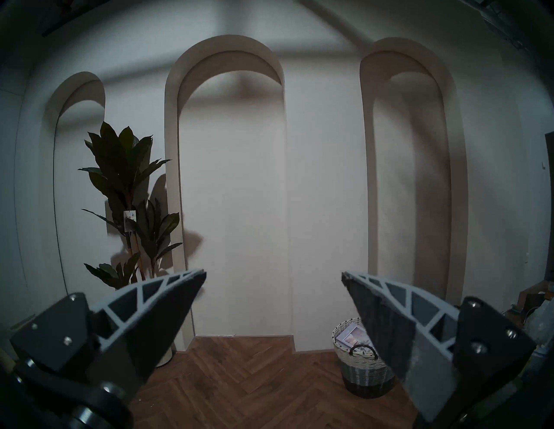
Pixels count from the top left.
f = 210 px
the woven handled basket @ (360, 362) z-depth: 0.90 m
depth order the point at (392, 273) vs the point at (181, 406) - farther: the point at (392, 273)
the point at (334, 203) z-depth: 1.31 m
